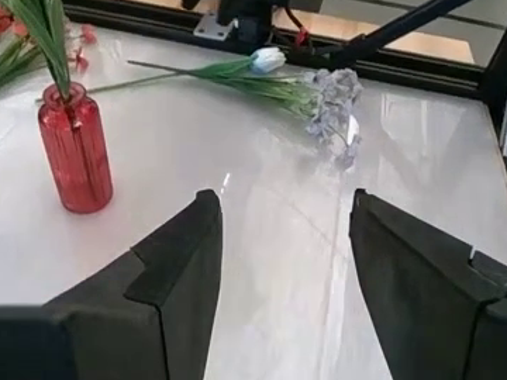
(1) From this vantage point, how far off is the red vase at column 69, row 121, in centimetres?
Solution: 38.3
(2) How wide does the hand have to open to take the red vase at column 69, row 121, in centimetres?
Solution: 4.8
